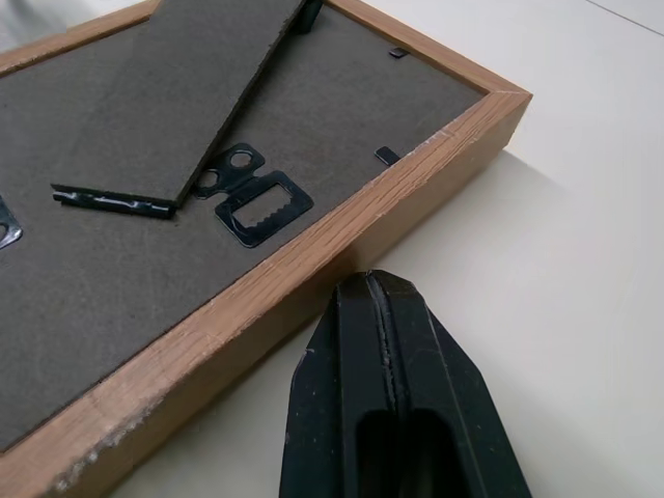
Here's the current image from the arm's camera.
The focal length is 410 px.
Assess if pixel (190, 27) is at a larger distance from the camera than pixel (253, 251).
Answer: yes
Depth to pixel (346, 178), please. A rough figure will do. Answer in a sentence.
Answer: The distance between the lens and pixel (346, 178) is 104 mm.
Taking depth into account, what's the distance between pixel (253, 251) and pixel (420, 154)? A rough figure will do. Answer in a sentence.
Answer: Taking depth into account, pixel (253, 251) and pixel (420, 154) are 52 mm apart.
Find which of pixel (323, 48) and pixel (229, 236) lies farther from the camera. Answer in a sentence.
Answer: For pixel (323, 48) versus pixel (229, 236), the deeper object is pixel (323, 48).
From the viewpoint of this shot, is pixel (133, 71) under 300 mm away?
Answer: yes
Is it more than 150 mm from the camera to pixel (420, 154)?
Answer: no
